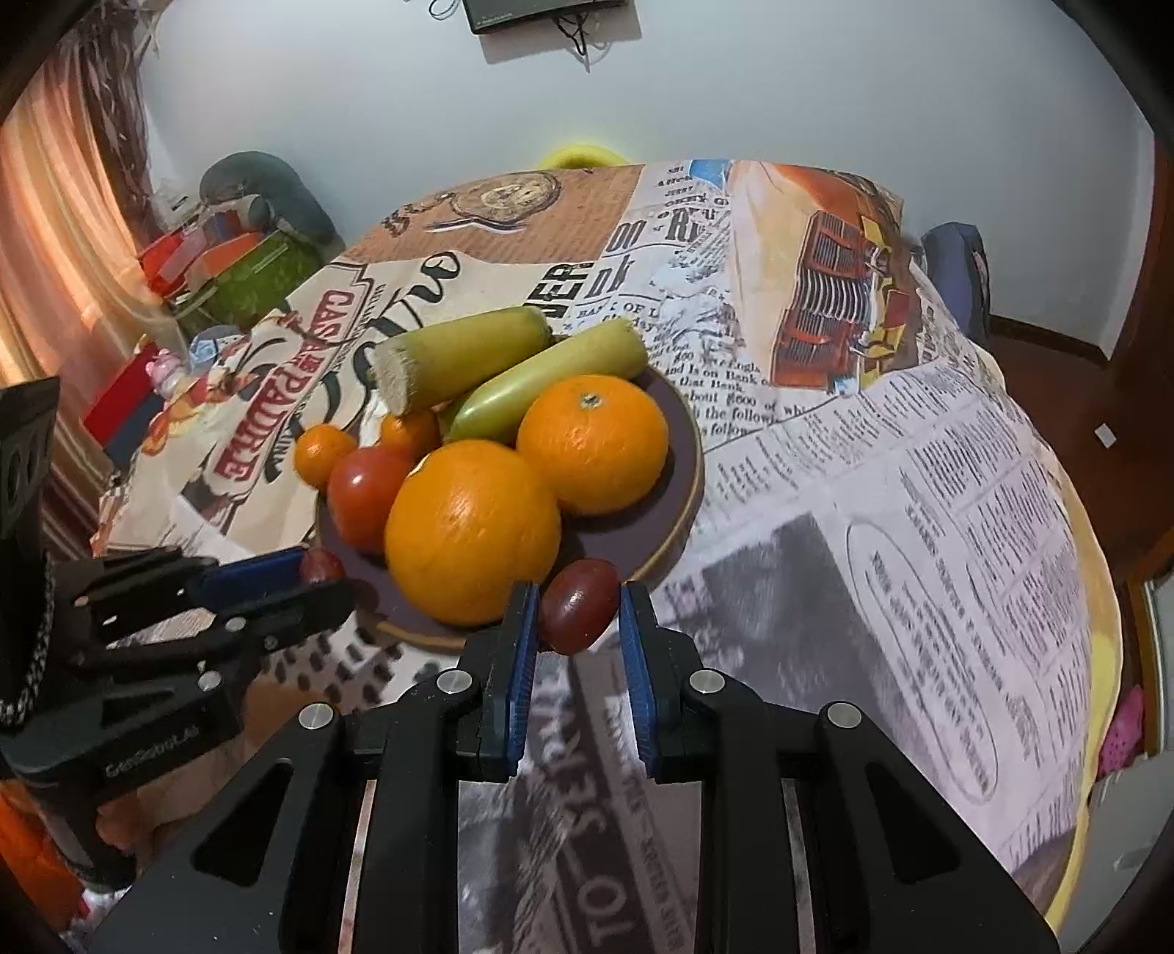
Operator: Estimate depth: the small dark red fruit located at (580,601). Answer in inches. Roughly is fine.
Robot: Seen from the camera, the small dark red fruit located at (580,601) lies at a depth of 4 in.
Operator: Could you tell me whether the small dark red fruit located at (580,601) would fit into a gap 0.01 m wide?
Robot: No
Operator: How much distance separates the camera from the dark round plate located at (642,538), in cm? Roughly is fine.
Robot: The dark round plate located at (642,538) is at a depth of 18 cm.
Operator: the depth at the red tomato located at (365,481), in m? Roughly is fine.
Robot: Along the camera's viewing axis, the red tomato located at (365,481) is 0.17 m out.
